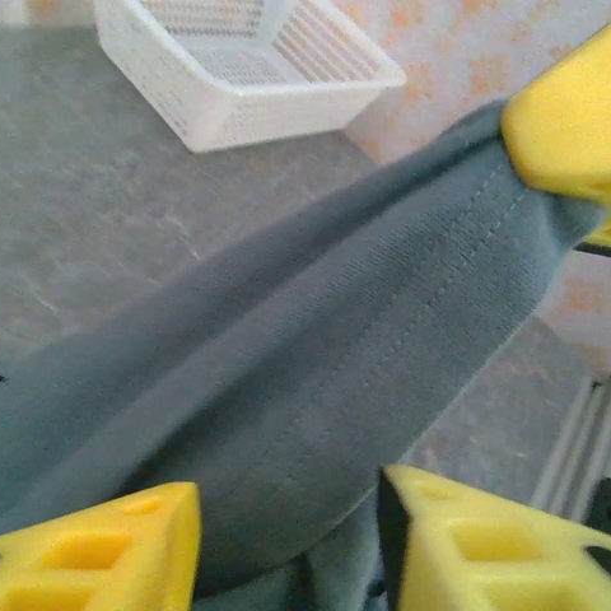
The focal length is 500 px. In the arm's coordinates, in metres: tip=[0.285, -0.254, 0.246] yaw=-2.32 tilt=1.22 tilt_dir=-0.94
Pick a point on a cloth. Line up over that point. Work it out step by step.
Cloth: at (288, 368)
Going straight down, the gripper lands at: (280, 496)
Offset right in the image ≈ -0.005 m
Offset up in the image ≈ 0.019 m
Image right, in the arm's axes = (cos(yaw), sin(yaw)) = (cos(-2.32), sin(-2.32)) = (-0.681, -0.732)
Image up, in the arm's axes = (-sin(yaw), cos(yaw)) = (0.732, -0.681)
Move = offset right × image right + offset up × image up = -0.005 × (-0.681, -0.732) + 0.019 × (0.732, -0.681) = (0.017, -0.009) m
New position = tip + move = (0.285, -0.254) + (0.017, -0.009) = (0.302, -0.263) m
Length of the move = √(0.017² + (-0.009)²) = 0.019 m
Lined up to begin with (within 0.02 m)? 0.019 < 0.02, so yes
